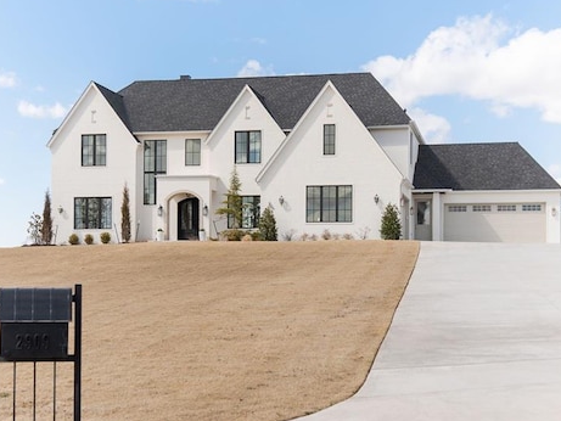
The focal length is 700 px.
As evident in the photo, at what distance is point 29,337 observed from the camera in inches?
262

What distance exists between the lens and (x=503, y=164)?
39705 mm

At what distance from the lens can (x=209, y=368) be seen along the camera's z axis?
10.8 metres

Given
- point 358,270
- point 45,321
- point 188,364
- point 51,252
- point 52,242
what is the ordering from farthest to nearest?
point 52,242
point 51,252
point 358,270
point 188,364
point 45,321

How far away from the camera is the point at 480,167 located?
39681 mm

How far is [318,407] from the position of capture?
28.2 feet

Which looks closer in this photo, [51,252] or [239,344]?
[239,344]

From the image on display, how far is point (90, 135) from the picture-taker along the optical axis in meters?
38.8

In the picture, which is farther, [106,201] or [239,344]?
[106,201]

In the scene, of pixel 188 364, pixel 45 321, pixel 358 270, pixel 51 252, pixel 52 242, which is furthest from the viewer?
pixel 52 242

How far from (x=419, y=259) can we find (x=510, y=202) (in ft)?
47.9

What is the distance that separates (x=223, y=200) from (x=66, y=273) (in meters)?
12.7

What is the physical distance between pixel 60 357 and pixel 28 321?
448 millimetres

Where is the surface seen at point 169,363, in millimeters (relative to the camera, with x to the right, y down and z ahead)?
(-1784, 2461, 11249)

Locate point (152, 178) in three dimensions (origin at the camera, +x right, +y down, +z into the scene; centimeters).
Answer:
(-702, -177, 3865)

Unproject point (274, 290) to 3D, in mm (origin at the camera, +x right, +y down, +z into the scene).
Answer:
(-170, 2228, 19543)

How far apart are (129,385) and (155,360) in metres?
1.62

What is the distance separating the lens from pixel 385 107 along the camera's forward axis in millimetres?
38089

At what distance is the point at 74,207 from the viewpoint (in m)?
38.5

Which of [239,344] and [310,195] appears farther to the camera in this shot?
[310,195]

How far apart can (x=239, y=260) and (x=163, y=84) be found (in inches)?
762

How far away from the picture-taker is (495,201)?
3800cm

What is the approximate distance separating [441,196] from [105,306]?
2468 cm
